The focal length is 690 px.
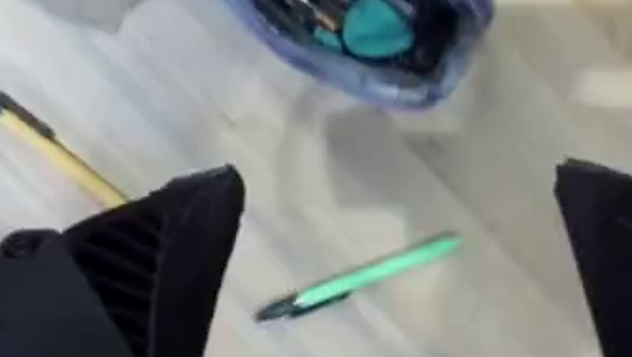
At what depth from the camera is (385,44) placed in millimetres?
390

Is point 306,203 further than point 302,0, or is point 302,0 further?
point 306,203

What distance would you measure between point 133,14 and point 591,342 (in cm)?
36.3

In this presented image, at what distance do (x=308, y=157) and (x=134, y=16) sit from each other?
13.9 cm

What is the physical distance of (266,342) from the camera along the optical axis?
1.581 feet

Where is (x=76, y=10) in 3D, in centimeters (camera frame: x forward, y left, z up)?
(44.3, 14.8, 10.5)

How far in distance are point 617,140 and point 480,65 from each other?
3.89 inches

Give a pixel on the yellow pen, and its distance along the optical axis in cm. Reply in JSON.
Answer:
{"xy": [48, 144], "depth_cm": 46.2}

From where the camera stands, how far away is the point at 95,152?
1.527 ft

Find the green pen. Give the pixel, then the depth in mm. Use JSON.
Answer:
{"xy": [357, 274], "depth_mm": 455}

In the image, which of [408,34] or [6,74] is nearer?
[408,34]

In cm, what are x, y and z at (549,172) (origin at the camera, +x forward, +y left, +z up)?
(42.4, -14.8, 0.3)

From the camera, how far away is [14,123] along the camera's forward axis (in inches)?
18.13

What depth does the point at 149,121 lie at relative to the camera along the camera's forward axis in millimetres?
455

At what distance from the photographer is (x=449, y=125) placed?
0.426m

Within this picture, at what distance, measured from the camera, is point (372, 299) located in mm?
463

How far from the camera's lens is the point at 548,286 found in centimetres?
44.3

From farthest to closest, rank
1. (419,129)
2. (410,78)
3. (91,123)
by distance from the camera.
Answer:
(91,123) > (419,129) > (410,78)

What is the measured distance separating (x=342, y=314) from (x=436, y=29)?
200mm
